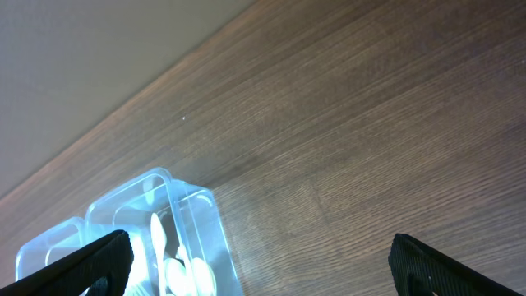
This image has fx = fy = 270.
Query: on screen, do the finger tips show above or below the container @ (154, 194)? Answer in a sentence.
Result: The finger tips appear below the container @ (154, 194) in the image.
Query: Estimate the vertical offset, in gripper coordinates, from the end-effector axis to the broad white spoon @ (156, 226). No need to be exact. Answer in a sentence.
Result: You'd move 193 mm down.
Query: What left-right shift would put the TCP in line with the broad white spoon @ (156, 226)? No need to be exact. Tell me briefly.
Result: Maybe 152 mm to the left.
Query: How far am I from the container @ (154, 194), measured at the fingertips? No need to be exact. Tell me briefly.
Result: roughly 293 mm
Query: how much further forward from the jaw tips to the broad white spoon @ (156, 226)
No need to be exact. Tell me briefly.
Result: Around 229 mm forward.
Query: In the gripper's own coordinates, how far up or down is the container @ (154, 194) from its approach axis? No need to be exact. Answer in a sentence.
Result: Shift 131 mm down.
